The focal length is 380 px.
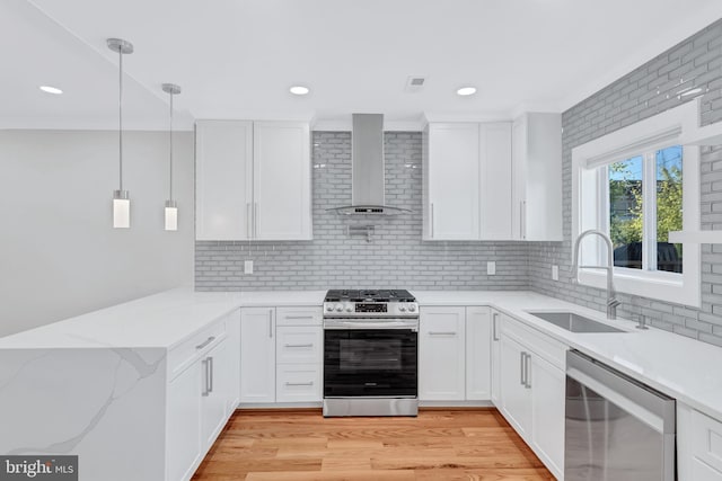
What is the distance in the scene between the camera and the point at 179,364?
1.99 meters

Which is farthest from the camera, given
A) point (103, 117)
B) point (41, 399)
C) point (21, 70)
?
point (103, 117)

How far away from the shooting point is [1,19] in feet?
6.58

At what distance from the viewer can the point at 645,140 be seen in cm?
227

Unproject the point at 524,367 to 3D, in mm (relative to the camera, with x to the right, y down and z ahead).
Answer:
(1089, 852, 2557)

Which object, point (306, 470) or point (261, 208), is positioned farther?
point (261, 208)

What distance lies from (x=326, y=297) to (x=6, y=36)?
2.60 m

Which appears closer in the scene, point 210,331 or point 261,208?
point 210,331

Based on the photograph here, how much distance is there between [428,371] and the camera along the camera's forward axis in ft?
10.4

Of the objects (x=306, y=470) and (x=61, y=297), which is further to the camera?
(x=61, y=297)

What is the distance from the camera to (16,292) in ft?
12.1

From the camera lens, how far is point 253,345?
3125 mm

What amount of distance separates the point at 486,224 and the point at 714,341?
1.85 metres

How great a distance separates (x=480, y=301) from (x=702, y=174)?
170 cm

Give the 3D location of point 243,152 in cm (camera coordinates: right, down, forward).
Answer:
(-106, -79, 343)

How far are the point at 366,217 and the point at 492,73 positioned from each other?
174 cm

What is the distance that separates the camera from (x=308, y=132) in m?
3.45

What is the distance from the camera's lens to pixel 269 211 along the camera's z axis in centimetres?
344

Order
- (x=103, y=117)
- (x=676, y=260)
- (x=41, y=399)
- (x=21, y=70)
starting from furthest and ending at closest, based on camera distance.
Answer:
(x=103, y=117) > (x=21, y=70) > (x=676, y=260) > (x=41, y=399)

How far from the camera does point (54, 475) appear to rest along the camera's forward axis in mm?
1715

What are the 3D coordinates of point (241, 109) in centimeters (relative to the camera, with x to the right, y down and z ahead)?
(-103, -113, 332)

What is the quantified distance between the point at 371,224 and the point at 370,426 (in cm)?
182

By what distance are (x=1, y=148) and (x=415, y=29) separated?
4.09 meters
